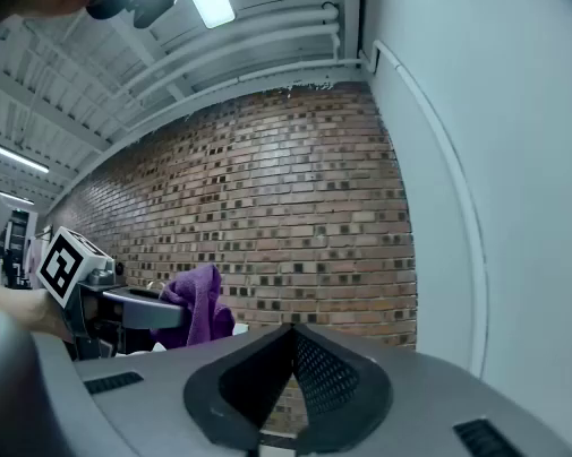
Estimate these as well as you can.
What's the camera's distance to the cloth at column 196, row 303? Give it in cm. Reply in plain English.
Roughly 16.2 centimetres.

What's the camera's distance to pixel column 288, row 167? Give it in cm. Reply in plain English.
Roughly 97.4 centimetres.

What's the camera's distance to pixel column 137, row 284? Give it in cm. Reply in plain English.
Roughly 103.0 centimetres.

